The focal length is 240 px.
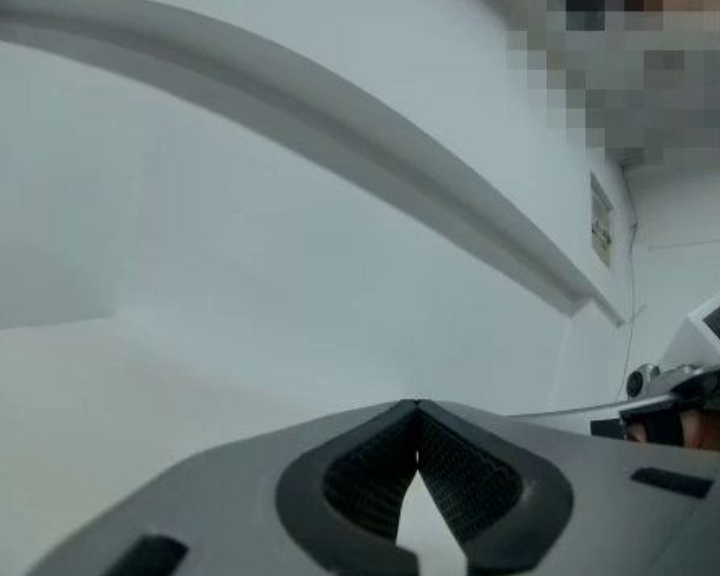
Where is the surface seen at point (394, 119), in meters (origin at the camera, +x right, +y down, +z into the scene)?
(0.074, -0.440, 0.557)

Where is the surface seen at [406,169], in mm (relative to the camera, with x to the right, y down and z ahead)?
(135, -376, 717)

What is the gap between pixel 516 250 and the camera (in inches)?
34.95

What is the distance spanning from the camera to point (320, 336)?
61.8 cm

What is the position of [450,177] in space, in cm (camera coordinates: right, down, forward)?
(27.3, -35.2, 69.2)

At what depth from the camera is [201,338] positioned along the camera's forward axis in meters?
0.529

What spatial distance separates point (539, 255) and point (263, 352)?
1.096 meters

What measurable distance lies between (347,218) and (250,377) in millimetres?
463

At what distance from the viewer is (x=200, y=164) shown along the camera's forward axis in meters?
0.529

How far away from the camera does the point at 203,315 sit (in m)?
0.533

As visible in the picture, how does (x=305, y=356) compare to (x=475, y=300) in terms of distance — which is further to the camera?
(x=475, y=300)

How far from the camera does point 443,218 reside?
2.494 feet

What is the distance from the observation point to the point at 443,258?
2.475 ft

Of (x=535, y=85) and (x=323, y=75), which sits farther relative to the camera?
(x=535, y=85)

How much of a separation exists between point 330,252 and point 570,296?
4.315 ft

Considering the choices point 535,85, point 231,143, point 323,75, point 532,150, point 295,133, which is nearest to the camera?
point 323,75

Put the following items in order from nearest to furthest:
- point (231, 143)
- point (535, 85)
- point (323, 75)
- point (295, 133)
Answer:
1. point (323, 75)
2. point (231, 143)
3. point (295, 133)
4. point (535, 85)

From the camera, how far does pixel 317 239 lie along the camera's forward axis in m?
0.624

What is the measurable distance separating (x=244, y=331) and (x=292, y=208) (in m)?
0.316

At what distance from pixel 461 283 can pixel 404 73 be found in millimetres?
674

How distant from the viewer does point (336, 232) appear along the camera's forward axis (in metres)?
0.641

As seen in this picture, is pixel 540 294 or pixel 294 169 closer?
pixel 294 169

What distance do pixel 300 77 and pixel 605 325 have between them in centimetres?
199.0
